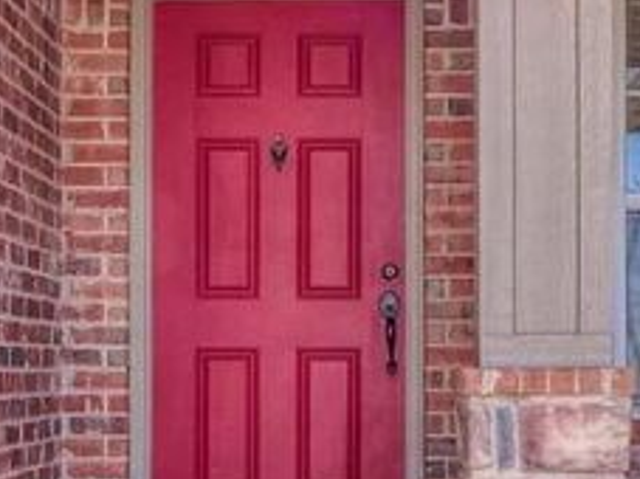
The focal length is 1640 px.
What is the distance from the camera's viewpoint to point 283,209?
5806 millimetres

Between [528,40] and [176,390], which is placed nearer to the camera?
[528,40]

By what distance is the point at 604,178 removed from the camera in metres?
4.41

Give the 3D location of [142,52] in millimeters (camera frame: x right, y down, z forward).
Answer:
(-623, -661, 5809)

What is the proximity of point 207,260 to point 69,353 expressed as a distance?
22.4 inches

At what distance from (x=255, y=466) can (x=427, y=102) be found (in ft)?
4.61

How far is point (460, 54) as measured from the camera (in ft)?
18.7

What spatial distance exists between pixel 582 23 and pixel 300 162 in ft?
5.25

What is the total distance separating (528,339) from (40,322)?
1.85m

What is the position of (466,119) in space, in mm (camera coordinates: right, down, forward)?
(512, -418, 5690)

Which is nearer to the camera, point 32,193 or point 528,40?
point 528,40

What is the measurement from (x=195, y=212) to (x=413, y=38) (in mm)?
983

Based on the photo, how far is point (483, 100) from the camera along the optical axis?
447 cm

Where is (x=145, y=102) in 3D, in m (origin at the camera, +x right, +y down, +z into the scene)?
(-0.61, -0.48, 5.81)

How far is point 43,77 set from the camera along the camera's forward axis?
5.56m

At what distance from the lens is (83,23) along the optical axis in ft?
19.1

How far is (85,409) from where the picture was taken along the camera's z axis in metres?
5.78

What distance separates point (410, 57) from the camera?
573 centimetres

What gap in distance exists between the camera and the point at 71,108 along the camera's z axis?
5.81 meters

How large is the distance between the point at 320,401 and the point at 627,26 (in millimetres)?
1708
